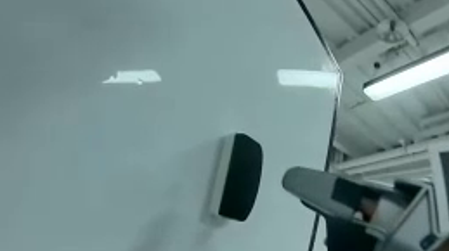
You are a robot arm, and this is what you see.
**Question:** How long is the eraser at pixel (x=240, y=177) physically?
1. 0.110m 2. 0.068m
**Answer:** 1.

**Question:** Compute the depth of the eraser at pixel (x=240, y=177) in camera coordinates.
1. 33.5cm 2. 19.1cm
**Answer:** 1.

